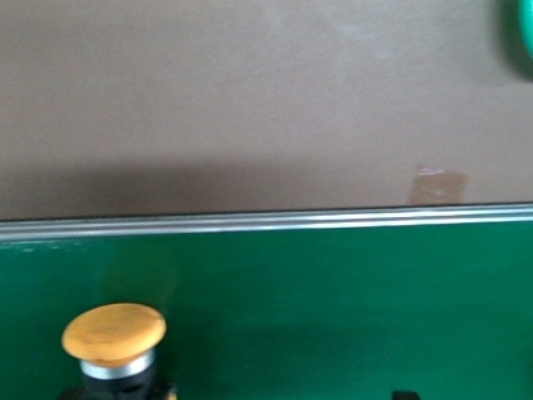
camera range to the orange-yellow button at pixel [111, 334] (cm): 20.3
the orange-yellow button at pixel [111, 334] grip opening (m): 0.039
